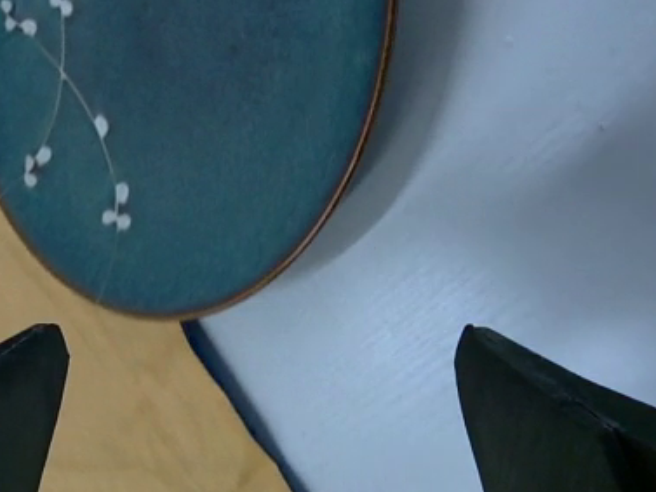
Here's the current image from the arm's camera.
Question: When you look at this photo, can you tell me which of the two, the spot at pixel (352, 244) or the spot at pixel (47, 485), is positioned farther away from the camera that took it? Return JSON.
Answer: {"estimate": "spot at pixel (47, 485)"}

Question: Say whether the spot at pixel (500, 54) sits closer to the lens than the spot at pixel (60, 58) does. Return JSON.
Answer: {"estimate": true}

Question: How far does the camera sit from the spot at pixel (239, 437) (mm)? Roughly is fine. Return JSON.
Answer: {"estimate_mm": 261}

